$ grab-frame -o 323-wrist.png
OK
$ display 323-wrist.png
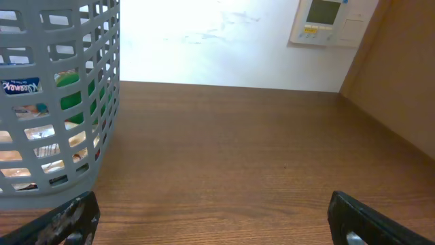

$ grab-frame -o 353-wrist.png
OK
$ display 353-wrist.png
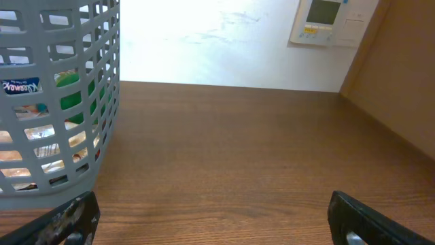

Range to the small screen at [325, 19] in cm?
Roughly 57.8 cm.
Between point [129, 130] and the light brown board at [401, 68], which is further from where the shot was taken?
Farther: the light brown board at [401, 68]
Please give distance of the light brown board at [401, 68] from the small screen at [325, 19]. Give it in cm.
Looks like 22.2 cm.
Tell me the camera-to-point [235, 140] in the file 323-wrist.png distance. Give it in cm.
It's about 42.5 cm away.
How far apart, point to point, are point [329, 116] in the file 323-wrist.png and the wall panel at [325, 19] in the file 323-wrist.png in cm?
About 25.6 cm, straight-line.
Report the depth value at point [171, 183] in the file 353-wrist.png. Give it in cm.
Point [171, 183] in the file 353-wrist.png sits about 31.7 cm away.
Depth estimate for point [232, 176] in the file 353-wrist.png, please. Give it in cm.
Around 34.3 cm.
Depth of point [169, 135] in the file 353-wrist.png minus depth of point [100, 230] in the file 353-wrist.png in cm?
About 16.3 cm.
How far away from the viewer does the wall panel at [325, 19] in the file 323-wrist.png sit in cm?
Its depth is about 57.8 cm.
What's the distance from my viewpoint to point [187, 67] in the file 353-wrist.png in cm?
I'd say 59.5 cm.
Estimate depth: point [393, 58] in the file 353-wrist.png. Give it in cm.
Approximately 56.4 cm.
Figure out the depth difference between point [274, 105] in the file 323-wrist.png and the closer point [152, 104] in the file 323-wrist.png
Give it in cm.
Approximately 7.8 cm.
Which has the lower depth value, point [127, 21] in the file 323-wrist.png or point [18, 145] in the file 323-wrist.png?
Point [18, 145] in the file 323-wrist.png, it seems.
